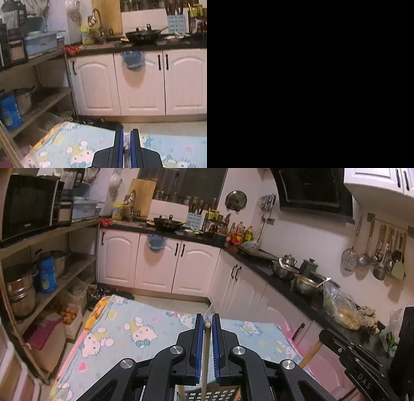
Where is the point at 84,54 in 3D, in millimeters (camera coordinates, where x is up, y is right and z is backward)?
(261, -169, -1689)

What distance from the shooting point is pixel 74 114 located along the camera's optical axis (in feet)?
5.975

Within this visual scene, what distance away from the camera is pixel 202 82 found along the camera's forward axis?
145.2 centimetres

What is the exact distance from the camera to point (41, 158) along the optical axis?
561mm

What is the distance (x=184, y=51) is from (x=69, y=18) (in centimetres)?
122.9

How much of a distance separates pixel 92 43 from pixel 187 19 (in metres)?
1.048

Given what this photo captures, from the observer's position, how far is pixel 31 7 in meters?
1.749

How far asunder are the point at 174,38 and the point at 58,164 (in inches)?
59.82

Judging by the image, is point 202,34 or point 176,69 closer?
point 176,69

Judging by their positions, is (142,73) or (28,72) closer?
(142,73)

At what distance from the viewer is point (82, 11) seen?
2119 millimetres

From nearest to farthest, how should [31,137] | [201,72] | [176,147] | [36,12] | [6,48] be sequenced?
[176,147]
[6,48]
[31,137]
[201,72]
[36,12]

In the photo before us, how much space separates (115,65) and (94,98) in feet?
1.278

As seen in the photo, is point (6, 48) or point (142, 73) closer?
point (6, 48)

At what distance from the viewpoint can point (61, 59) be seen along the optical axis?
5.700ft

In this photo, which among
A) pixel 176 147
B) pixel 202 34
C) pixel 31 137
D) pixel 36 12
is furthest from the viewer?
pixel 36 12

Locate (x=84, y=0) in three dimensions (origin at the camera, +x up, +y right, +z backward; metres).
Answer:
(0.956, -0.239, -2.081)

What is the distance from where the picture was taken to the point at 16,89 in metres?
1.328

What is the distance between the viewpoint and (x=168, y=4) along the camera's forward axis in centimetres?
186.3

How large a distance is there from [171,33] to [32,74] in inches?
57.61

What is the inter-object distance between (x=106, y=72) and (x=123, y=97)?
272mm

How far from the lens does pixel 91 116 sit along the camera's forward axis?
1.874 meters

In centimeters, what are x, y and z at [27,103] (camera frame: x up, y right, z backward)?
(-13.4, -53.4, -128.4)
